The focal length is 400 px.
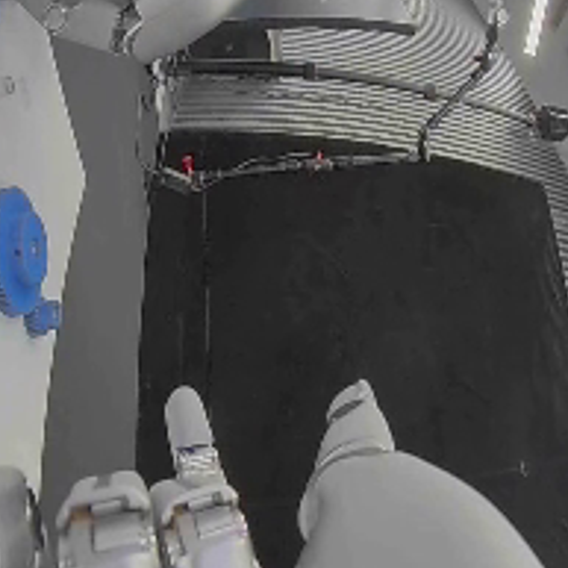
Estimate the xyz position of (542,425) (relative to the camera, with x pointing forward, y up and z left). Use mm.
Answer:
(976, -292, -760)

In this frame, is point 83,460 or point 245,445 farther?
point 245,445

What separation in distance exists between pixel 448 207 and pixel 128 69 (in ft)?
3.104

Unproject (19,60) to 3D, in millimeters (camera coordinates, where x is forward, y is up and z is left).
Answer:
(227, 128, 171)

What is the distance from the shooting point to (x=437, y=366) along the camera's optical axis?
0.971m

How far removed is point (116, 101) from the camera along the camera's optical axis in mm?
484

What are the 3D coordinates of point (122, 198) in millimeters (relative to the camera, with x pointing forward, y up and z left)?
(521, 99, 215)

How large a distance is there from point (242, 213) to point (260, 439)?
1.525ft

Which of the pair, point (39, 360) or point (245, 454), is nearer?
point (39, 360)

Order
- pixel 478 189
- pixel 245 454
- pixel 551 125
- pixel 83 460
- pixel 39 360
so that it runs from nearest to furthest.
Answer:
pixel 39 360, pixel 83 460, pixel 245 454, pixel 551 125, pixel 478 189

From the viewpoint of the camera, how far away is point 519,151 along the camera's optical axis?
1560 millimetres

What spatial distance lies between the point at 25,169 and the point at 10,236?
6.1cm

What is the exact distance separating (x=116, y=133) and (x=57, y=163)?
0.205 metres

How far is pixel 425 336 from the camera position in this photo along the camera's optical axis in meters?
0.993

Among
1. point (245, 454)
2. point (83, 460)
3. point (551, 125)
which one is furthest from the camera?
point (551, 125)

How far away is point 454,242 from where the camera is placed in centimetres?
112.0

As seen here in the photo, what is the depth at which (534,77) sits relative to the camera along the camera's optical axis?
2.149 m

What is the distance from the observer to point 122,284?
1.662ft

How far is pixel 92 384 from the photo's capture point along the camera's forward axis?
14.35 inches

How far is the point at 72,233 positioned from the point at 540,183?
1.504 metres

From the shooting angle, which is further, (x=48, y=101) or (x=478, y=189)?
(x=478, y=189)

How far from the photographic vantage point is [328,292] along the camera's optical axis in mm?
988

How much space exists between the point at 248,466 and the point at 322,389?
8.68 inches
